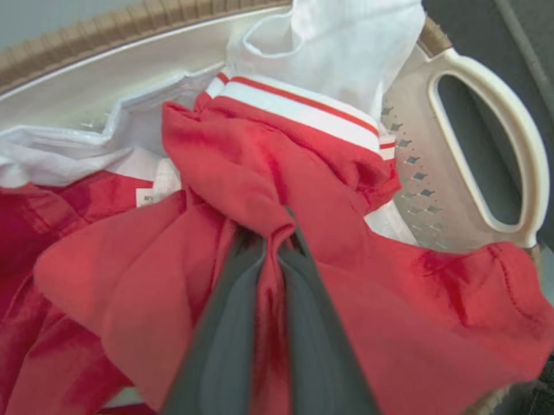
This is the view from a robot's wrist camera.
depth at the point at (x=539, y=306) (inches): 5.9
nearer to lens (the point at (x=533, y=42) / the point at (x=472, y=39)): point at (x=533, y=42)
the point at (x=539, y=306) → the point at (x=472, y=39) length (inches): 9.6
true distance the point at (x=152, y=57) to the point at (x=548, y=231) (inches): 16.4
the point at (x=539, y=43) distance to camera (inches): 8.3
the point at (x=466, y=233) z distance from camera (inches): 7.3
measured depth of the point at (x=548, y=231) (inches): 12.3
